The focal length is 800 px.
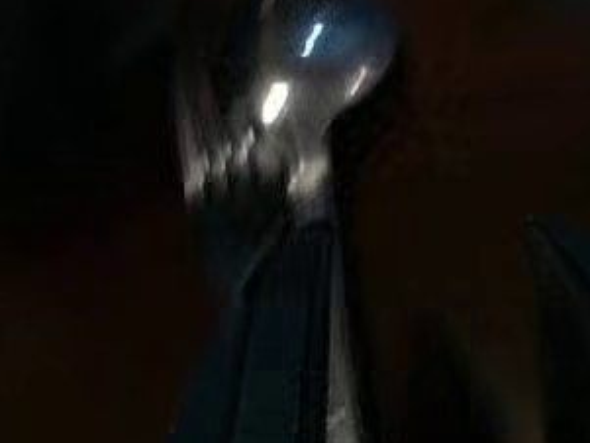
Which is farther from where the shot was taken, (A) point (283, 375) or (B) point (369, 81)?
(B) point (369, 81)

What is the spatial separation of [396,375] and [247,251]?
0.03 meters

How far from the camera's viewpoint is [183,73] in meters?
0.16

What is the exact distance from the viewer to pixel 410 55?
16.3 centimetres

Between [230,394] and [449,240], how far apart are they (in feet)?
0.23

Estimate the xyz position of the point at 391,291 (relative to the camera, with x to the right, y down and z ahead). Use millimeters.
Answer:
(17, 12, 139)

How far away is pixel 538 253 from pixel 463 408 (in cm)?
3.4

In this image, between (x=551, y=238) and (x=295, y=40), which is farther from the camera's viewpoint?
(x=295, y=40)

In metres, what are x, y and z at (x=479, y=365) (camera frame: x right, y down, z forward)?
(0.029, 0.022, 0.125)

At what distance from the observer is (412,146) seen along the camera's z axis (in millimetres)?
152

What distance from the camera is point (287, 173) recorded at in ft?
0.47

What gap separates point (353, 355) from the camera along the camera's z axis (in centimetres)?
13.1

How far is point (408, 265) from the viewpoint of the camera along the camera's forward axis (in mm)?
140

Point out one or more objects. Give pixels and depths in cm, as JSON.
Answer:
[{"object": "spoon bowl", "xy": [308, 44], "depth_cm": 15.2}]

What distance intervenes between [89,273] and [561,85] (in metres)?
0.11

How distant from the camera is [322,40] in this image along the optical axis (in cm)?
15.2

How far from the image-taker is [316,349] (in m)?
0.08

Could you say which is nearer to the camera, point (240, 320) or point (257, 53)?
point (240, 320)
